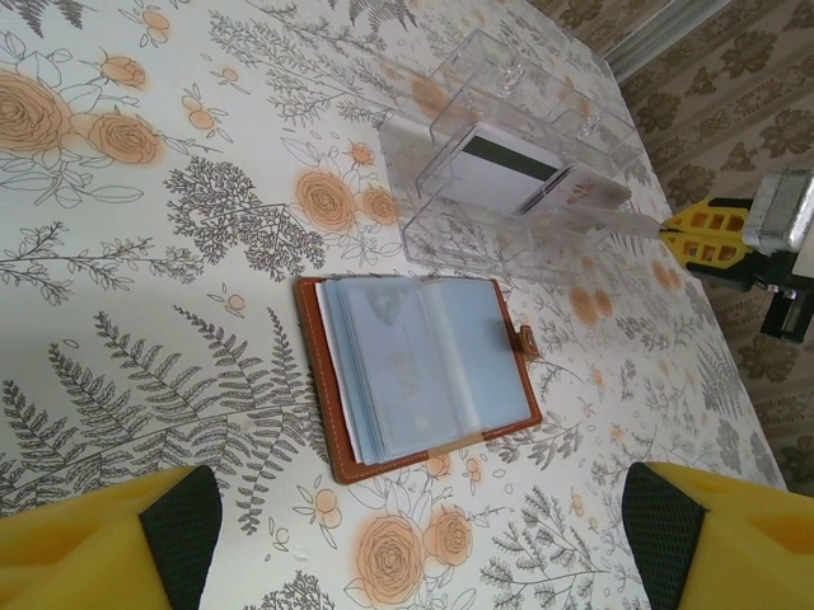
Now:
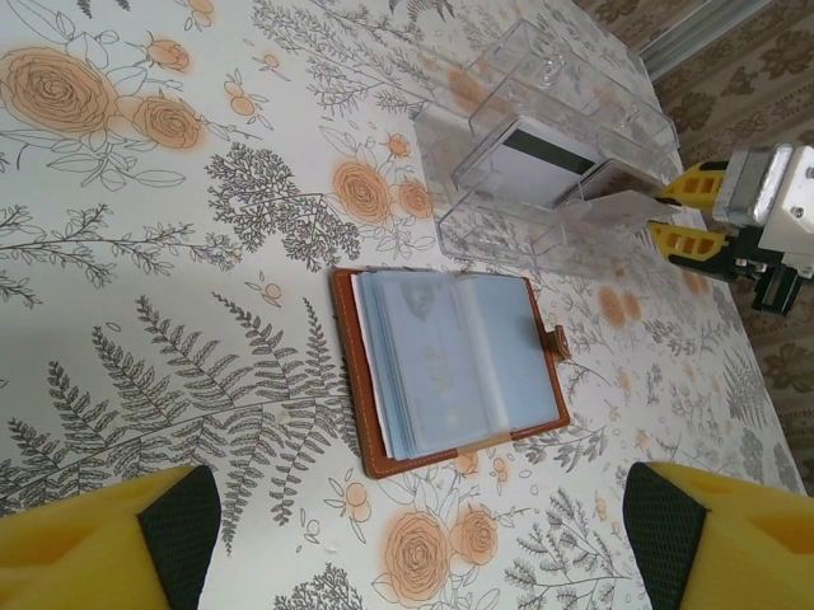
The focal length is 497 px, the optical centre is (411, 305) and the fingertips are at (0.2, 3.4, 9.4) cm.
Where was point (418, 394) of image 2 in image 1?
[387, 399]
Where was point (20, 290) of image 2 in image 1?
out of view
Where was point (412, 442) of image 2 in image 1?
[381, 447]
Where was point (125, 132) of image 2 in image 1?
[80, 150]
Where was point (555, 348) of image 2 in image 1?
[522, 349]
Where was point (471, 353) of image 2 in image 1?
[439, 357]
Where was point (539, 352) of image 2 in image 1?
[510, 353]
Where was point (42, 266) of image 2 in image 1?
out of view
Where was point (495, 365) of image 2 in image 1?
[464, 367]
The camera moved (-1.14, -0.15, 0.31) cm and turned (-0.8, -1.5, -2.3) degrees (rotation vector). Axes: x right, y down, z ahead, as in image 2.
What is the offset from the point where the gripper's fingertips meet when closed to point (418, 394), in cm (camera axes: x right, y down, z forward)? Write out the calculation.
Match in image 1: (387, 399)
Lens distortion: small
Corrected for the turn = (387, 399) rotated by (0.8, 1.5, 2.3) degrees = (396, 391)
Disparity in x = 396 - 418 = -22 px
Pixels from centre = 396 - 411 = -15 px
Depth = (focal length * move right - pixels from centre * move ahead) / disparity = (497 * (-1.14) - (-15) * 0.31) / (-22) = (-566.58 - (-4.65)) / (-22) = -561.93 / (-22) = 25.5 cm
Right of the camera = (x - centre x) * depth / focal length = (418 - 411) * 25.5 / 497 = 0.4 cm
Down from the camera = (y - centre y) * depth / focal length = (394 - 305) * 25.5 / 497 = 4.6 cm
Offset = (right, down, depth) - fingertips = (0.4, 4.6, 25.5) - (0.2, 3.4, 9.4) = (0.2, 1.2, 16.1) cm
Is that point where the fingertips would close? no
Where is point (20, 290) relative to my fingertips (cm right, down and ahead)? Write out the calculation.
Match in image 1: out of view, so can't triangulate
Depth ~ 16.8 cm
Right of the camera ~ -13.4 cm
Down from the camera ~ -0.5 cm
Offset = (right, down, depth) - fingertips = (-13.4, -0.5, 16.8) - (0.2, 3.4, 9.4) = (-13.6, -3.9, 7.4) cm
Is that point where the fingertips would close? no
